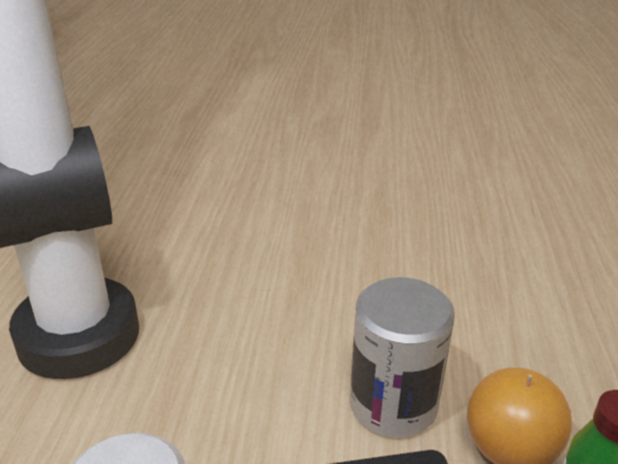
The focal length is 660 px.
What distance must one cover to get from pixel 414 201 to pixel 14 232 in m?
0.479

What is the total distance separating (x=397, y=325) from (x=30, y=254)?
29.0 centimetres

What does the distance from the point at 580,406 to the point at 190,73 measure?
2.825 feet

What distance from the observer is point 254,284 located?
68.4 cm

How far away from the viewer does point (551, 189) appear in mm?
851

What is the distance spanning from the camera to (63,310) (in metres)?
0.558

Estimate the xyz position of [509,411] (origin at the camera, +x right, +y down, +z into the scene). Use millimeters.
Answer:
(143, 128, 466)

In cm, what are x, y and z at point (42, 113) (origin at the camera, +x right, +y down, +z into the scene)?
(-18.6, -8.3, 47.1)

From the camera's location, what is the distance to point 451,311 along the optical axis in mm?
487

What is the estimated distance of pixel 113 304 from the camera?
60.4cm

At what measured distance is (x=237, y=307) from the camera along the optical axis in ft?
2.146

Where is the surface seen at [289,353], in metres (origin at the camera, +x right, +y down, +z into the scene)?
(-0.018, 0.110, 0.603)

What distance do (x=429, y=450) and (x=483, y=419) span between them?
0.180ft

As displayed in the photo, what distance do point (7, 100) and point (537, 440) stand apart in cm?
43.3

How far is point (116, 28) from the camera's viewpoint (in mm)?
1361

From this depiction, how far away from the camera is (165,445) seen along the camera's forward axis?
0.373m

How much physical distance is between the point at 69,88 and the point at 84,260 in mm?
646

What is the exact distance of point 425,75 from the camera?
3.862ft
